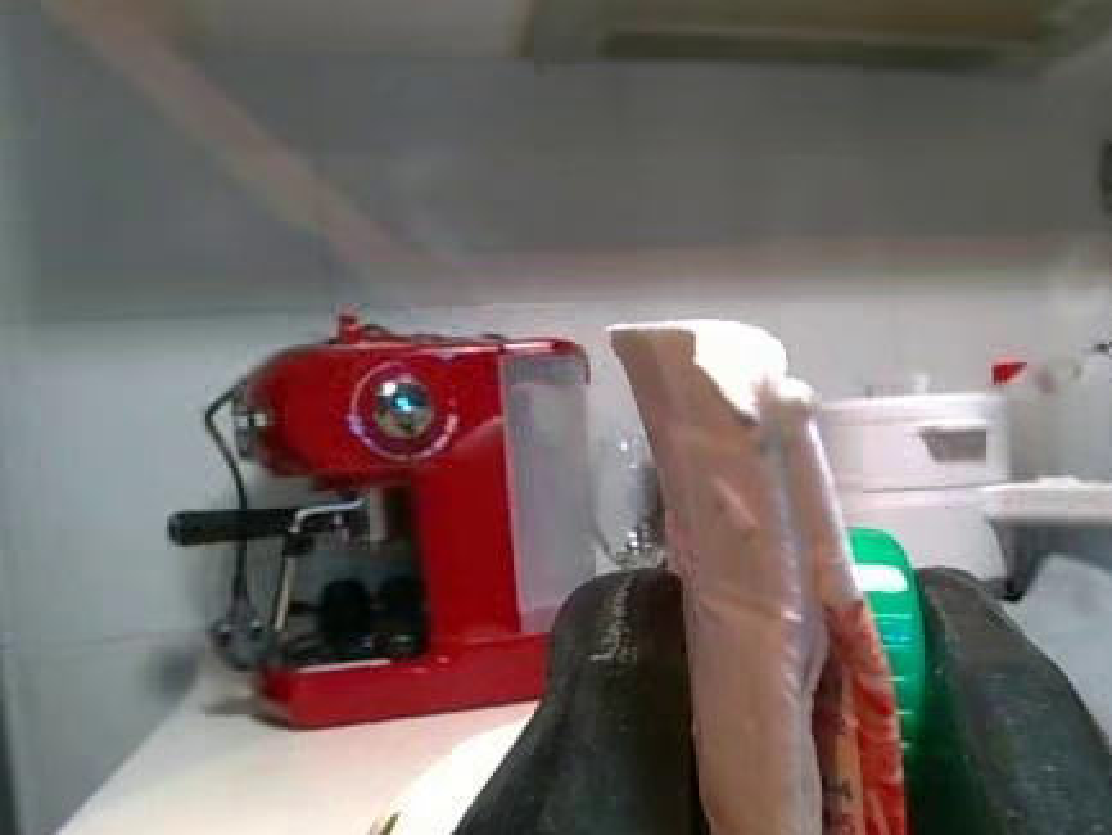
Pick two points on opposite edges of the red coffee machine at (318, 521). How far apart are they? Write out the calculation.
Real size ≈ 31.3 cm
Opposite edges: (170, 526), (589, 514)
Apparent size = √((589 − 170)² + (526 − 514)²) = 419 px
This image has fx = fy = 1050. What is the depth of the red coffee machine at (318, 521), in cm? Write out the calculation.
Distance = focal length × real size / apparent size = 1050 × 31.3 / 419 = 78.4 cm
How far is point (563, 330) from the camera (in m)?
0.990
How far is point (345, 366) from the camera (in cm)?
73.0
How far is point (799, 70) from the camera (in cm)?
103.7
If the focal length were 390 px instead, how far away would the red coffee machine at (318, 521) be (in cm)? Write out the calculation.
Distance = focal length × real size / apparent size = 390 × 31.3 / 419 = 29.1 cm
